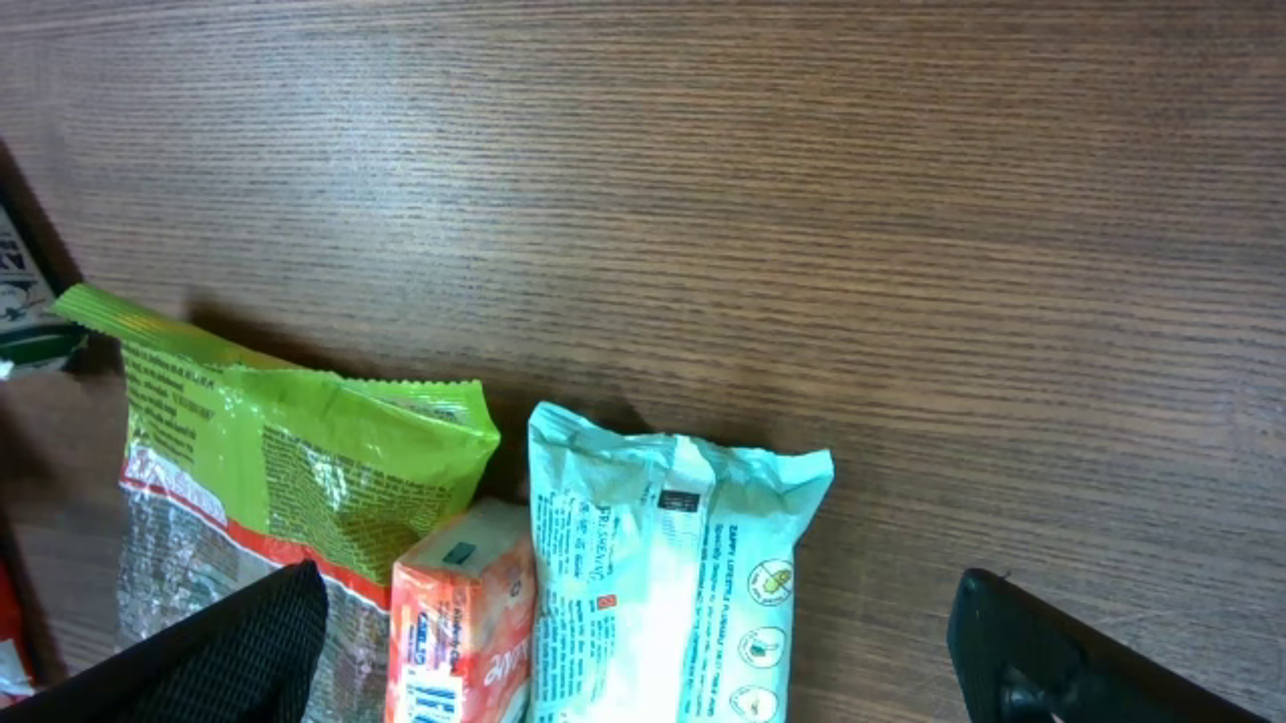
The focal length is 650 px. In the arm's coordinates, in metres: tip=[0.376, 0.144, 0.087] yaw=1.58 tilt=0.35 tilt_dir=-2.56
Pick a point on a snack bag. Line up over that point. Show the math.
Snack bag: pixel (672, 515)
Spot straight below the gripper: (693, 457)
Gap right in the image ≈ -0.004 m
Gap up in the image ≈ -0.012 m
Image right, in the arm's axes = (cos(yaw), sin(yaw)) = (cos(1.58), sin(1.58)) = (-0.009, 1.000)
Image up, in the arm's axes = (-sin(yaw), cos(yaw)) = (-1.000, -0.009)
Move = gap right * image right + gap up * image up = -0.004 * (-0.009, 1.000) + (-0.012) * (-1.000, -0.009) = (0.012, -0.004) m
New position = tip + move = (0.376, 0.144) + (0.012, -0.004) = (0.388, 0.140) m
Distance to move = sqrt(0.012^2 + (-0.004)^2) = 0.013 m
Lined up before the move (within 0.02 m)? 0.013 < 0.02, so yes
